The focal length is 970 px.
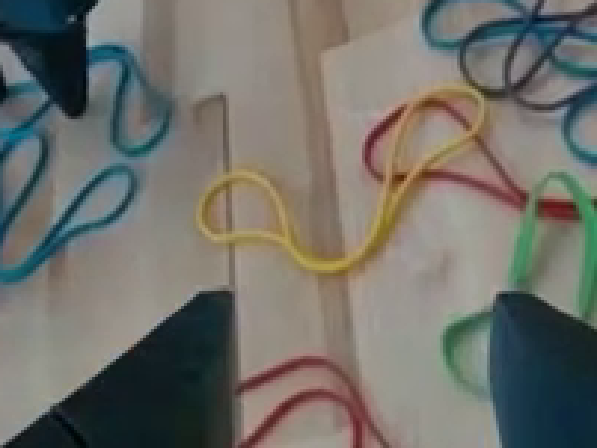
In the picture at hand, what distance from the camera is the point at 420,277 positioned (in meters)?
0.32

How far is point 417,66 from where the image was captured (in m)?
0.36

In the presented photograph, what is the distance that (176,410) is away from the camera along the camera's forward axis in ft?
0.25

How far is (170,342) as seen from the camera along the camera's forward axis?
0.297 feet

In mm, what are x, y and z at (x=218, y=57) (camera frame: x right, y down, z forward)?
(-35, -72, 410)

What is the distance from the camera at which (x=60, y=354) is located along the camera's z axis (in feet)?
1.22

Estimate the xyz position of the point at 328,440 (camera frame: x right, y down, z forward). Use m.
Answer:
(0.009, 0.067, 0.304)

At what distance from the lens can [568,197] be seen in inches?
11.97

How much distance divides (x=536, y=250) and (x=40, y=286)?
204mm

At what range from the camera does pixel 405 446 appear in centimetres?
29.1

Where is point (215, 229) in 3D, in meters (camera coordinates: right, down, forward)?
(-0.032, 0.002, 0.366)

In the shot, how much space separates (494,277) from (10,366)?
19.5cm

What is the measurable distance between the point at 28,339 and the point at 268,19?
0.17 meters

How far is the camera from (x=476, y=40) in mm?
349

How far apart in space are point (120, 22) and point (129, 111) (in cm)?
5.8

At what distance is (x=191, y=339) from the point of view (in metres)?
0.09

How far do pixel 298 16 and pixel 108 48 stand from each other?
0.10 m

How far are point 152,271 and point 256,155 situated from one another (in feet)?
0.20
